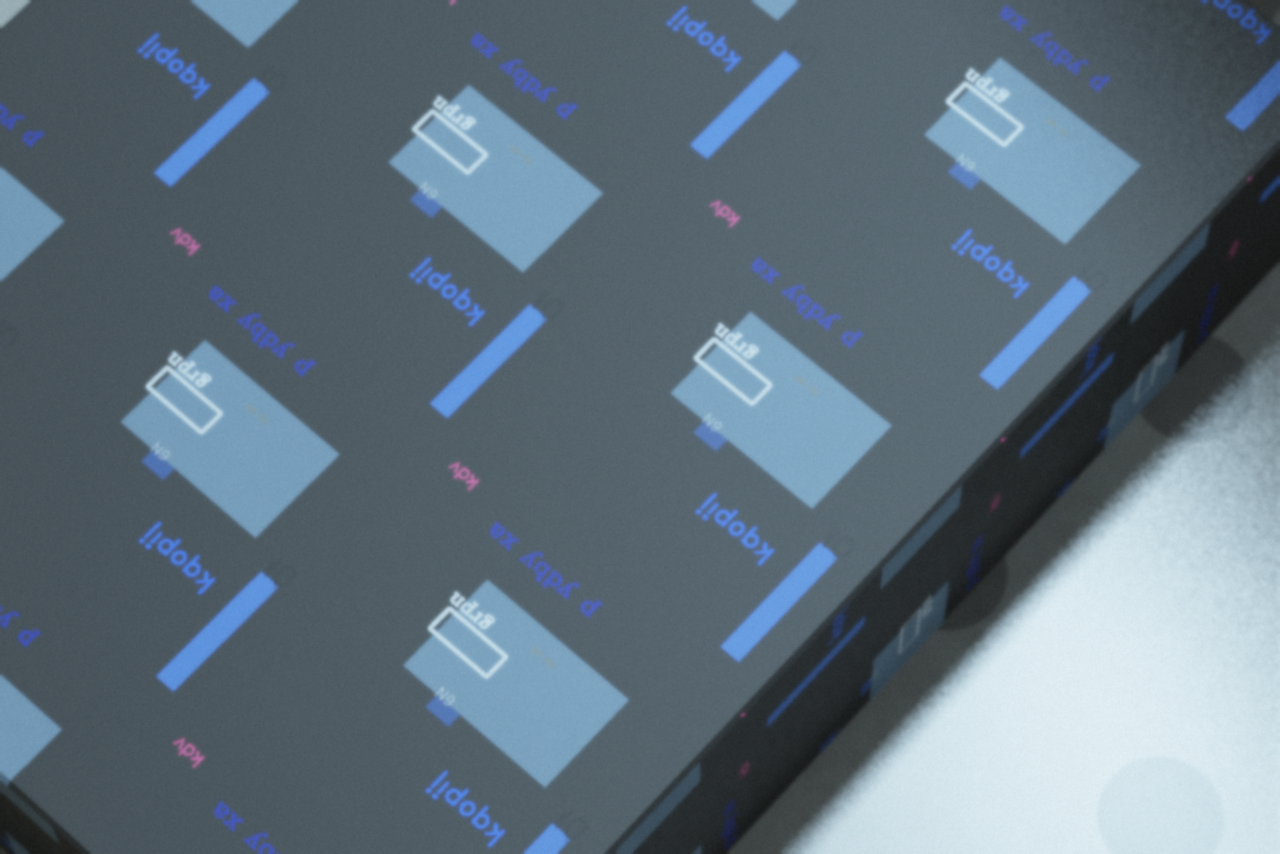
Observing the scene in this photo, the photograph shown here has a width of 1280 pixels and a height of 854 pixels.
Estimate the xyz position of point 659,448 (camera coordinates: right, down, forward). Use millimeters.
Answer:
(3, 3, 612)

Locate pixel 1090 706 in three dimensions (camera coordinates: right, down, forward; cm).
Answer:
(6.9, 4.3, 65.5)

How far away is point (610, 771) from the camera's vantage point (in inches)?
23.32

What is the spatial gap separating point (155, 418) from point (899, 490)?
108mm

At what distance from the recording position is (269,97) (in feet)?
2.085

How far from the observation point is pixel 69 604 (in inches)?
23.77

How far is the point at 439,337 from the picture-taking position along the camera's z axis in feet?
2.032

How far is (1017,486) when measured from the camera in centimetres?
63.9

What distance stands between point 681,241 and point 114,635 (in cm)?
10.1

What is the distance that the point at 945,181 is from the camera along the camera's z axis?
62.8 centimetres

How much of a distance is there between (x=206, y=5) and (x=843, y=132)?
3.86 inches

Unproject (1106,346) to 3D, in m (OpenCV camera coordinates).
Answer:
(0.068, -0.012, 0.625)

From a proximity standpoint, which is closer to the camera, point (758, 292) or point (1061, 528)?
point (758, 292)

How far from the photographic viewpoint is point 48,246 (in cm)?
62.6

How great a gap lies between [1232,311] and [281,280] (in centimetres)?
15.7

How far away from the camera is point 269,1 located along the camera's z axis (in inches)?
25.28

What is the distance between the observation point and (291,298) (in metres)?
0.622

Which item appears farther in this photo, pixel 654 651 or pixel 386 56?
pixel 386 56

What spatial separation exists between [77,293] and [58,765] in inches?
2.86
